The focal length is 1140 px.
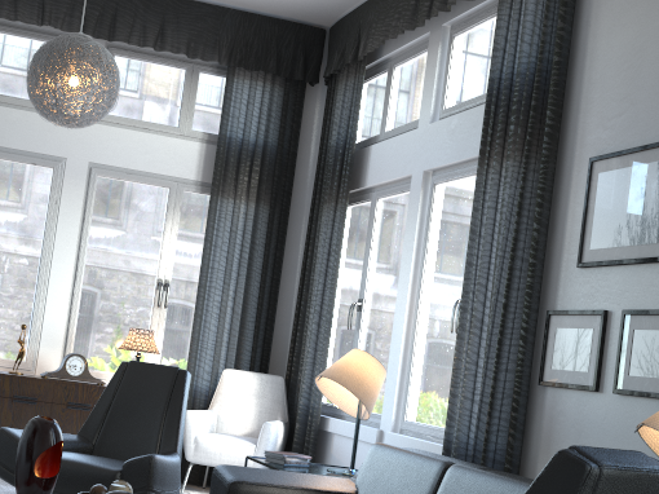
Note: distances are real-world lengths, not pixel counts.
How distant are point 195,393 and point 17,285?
141 centimetres

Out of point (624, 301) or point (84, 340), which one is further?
point (84, 340)

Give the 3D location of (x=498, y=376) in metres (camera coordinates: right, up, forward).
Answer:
(0.74, -0.58, 5.17)

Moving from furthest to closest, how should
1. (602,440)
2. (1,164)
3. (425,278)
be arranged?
(1,164)
(425,278)
(602,440)

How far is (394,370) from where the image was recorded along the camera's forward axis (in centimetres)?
650

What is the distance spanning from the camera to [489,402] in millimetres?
5172

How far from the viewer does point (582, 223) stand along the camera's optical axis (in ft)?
16.2

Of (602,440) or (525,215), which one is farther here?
(525,215)

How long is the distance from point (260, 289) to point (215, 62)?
162 centimetres

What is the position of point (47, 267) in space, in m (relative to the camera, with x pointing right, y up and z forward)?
(-1.90, -0.13, 7.56)

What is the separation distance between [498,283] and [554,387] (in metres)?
0.57

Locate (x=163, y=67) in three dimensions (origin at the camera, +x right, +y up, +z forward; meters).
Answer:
(-1.16, 1.24, 7.94)

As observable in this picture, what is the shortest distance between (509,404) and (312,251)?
2.90 m

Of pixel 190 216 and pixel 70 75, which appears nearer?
pixel 70 75

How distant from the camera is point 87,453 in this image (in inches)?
212

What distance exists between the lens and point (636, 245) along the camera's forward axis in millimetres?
4567

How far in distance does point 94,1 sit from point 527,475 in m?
4.40

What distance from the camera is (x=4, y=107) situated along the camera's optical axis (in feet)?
24.6

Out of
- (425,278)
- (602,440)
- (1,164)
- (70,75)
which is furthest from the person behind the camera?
(1,164)

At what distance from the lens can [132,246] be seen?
7.79 metres

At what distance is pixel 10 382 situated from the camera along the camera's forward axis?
6948 millimetres

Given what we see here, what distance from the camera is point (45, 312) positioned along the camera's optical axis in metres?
7.53

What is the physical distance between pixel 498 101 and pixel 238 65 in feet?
9.10
